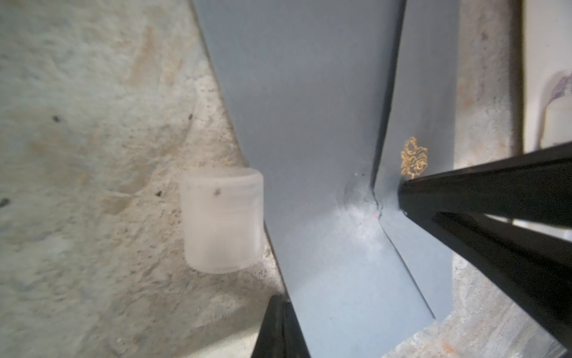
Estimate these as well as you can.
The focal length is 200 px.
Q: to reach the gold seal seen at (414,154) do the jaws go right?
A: Yes.
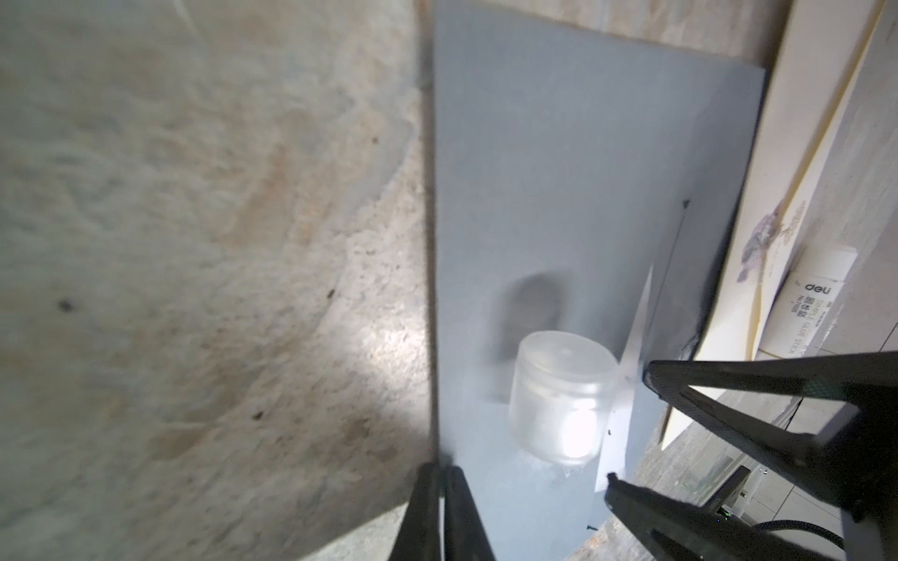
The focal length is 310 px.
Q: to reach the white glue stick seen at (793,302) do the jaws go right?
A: Yes.
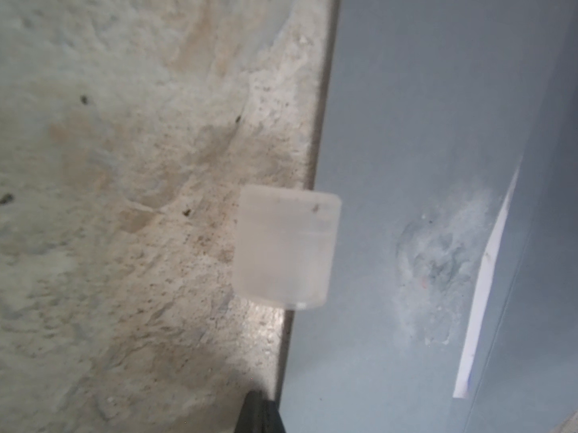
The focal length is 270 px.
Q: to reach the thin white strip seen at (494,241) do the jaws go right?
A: Yes.
